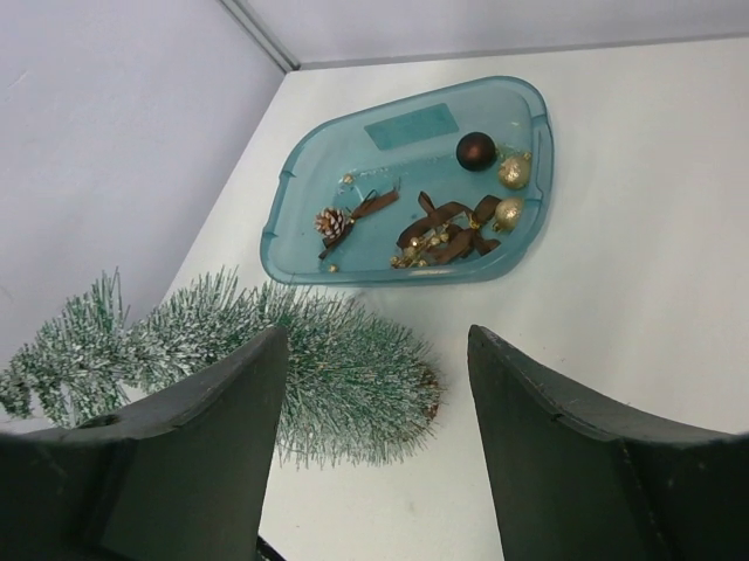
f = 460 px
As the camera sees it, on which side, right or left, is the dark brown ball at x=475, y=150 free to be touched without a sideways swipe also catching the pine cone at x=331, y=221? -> right
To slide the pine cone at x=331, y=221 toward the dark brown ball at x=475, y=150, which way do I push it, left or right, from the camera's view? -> right
